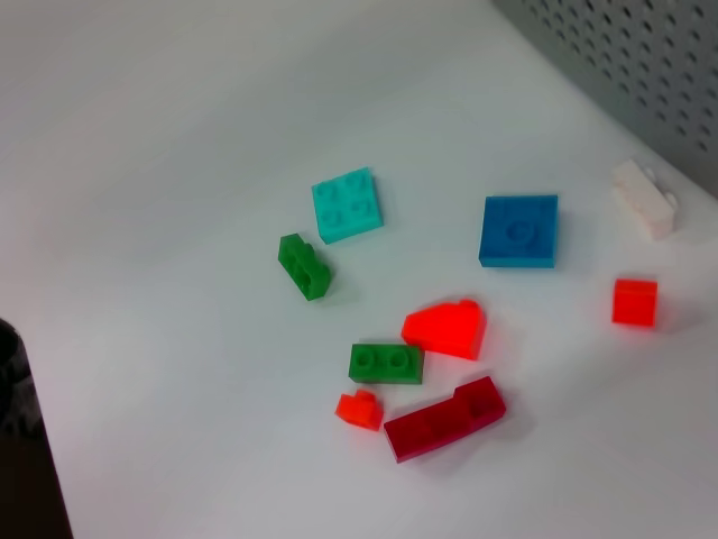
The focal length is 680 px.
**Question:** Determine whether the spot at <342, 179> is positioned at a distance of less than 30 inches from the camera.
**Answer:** yes

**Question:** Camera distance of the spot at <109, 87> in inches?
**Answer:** 18

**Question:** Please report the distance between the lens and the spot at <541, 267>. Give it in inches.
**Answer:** 12

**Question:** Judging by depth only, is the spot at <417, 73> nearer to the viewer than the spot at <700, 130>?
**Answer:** no

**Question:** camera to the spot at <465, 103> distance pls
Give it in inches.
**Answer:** 14

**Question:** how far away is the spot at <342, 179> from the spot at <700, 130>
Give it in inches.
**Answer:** 6

